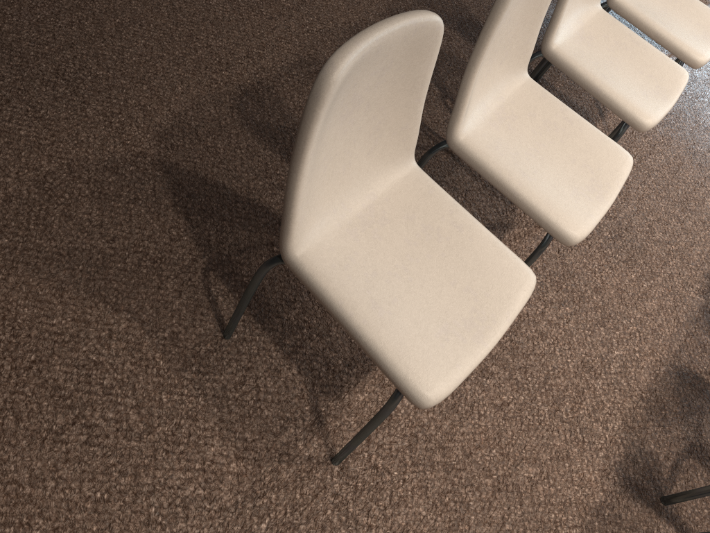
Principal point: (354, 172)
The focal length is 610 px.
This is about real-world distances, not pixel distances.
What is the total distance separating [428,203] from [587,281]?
931mm

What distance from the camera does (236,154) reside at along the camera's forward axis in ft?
6.34

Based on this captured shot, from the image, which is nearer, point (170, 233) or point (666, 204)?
point (170, 233)

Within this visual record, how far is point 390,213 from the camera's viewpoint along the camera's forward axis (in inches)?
55.0

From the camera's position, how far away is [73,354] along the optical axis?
1.44 meters

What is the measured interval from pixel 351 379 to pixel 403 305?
18.1 inches

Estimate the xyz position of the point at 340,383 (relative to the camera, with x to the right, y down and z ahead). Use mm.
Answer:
(-37, 554, 1597)

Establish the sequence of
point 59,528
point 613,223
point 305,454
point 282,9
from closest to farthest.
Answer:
point 59,528
point 305,454
point 613,223
point 282,9

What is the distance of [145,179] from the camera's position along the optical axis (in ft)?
5.84

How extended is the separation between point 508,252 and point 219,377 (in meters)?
0.77

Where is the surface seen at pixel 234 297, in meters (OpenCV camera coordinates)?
(-0.33, 0.34, 1.65)

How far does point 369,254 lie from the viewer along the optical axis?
1313 mm

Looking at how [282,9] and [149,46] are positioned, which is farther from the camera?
[282,9]

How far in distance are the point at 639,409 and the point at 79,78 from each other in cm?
200

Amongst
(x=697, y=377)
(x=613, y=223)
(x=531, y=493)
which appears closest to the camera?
(x=531, y=493)

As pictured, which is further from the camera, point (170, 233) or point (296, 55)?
point (296, 55)

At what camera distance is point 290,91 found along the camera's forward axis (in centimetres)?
217

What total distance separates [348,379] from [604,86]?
3.93 feet

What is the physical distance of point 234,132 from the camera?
1980 millimetres

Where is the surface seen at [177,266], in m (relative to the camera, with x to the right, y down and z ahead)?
(-0.48, 0.26, 1.65)

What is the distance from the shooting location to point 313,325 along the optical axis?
167 cm

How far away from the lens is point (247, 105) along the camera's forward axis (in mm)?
2067

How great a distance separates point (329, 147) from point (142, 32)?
122 centimetres
